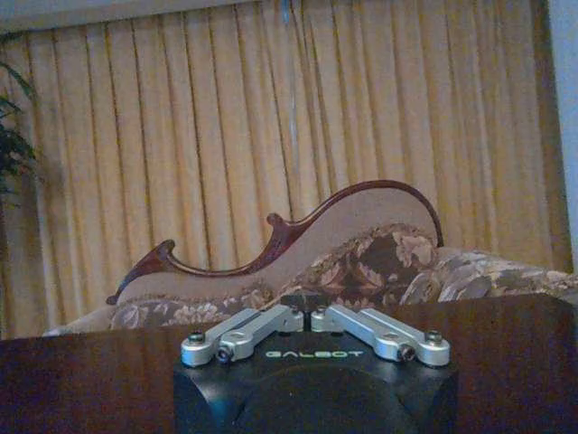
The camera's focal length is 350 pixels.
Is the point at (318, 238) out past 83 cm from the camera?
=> Yes.
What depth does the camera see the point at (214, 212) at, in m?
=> Roughly 2.319 m.
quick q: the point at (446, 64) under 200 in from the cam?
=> Yes.
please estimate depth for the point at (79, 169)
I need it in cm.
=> Roughly 234.3 cm.
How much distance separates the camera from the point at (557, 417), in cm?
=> Roughly 27.2 cm.
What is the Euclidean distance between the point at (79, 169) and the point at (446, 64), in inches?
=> Roughly 98.5 in.
